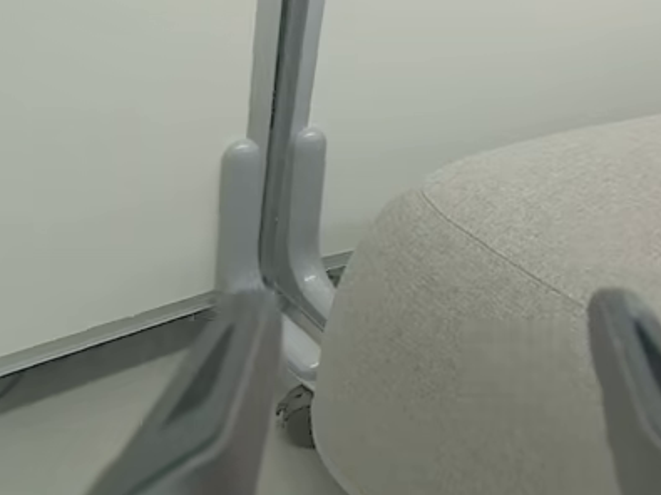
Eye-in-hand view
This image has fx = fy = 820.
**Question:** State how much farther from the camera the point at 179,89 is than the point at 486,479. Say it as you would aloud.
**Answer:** Twenty-six centimetres

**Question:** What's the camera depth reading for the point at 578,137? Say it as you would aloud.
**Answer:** Sixty centimetres

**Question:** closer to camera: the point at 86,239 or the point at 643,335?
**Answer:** The point at 643,335

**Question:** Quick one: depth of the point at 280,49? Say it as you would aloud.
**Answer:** Seventy-seven centimetres

